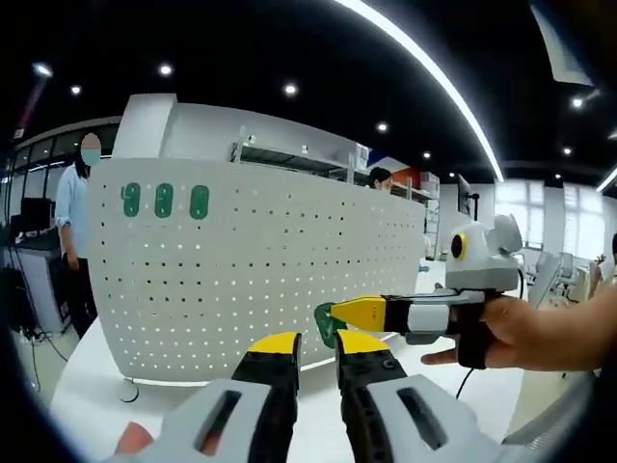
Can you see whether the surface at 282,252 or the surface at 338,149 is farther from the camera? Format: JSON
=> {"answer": "surface at 338,149"}
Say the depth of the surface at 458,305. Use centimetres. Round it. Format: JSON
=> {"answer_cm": 12}
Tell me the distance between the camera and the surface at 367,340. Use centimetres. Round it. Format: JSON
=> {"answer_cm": 9}
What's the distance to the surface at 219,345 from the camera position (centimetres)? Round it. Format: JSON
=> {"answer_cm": 27}
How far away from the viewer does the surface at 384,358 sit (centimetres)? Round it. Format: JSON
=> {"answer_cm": 7}
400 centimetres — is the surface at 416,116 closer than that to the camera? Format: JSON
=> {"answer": true}
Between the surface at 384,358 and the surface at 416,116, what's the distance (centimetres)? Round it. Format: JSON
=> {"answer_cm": 374}
